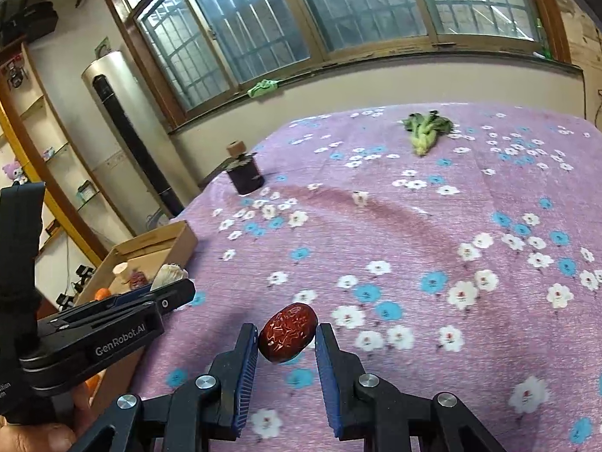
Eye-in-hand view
Q1. How wide should I open the fingers to get around the wrinkled red date (cm)?
A1. 2.1 cm

Q2. what depth is the brown cap at
[cm]
A2. 43.0 cm

Q3. the wrinkled red date or the purple flowered cloth nearer to camera
A3. the wrinkled red date

Q4. Estimate the actual length of the wrinkled red date. [cm]
A4. 3.2 cm

